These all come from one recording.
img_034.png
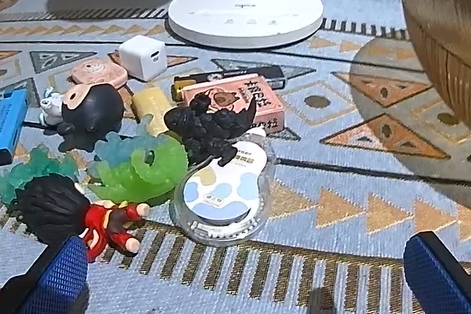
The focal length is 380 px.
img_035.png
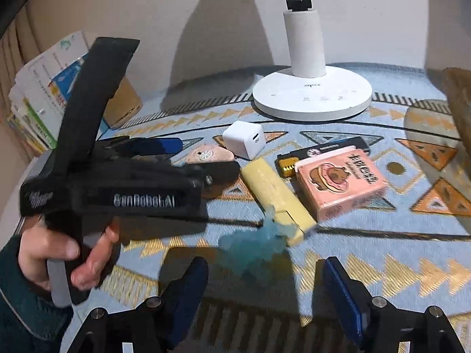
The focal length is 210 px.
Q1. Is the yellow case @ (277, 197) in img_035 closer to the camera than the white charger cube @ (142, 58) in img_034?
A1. Yes

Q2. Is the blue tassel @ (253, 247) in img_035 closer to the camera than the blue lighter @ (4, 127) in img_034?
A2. Yes

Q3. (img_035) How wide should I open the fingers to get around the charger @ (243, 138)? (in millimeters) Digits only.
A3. 41

